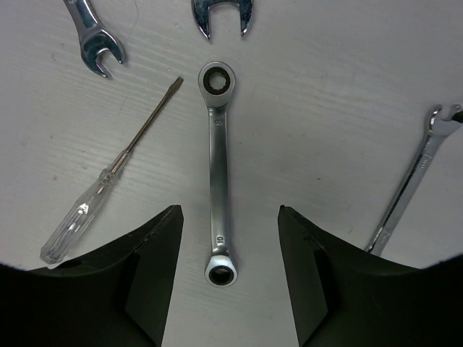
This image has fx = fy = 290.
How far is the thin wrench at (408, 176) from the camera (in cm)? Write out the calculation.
Real size ≈ 8.6 cm
Endpoints: (372, 234), (455, 104)
Apparent size = sqrt((455 - 372)^2 + (234 - 104)^2) = 154 px
Depth = focal length * real size / apparent size = 290 * 8.6 / 154 = 16.2 cm
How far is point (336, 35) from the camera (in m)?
0.140
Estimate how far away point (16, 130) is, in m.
0.156
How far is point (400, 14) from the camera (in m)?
0.136
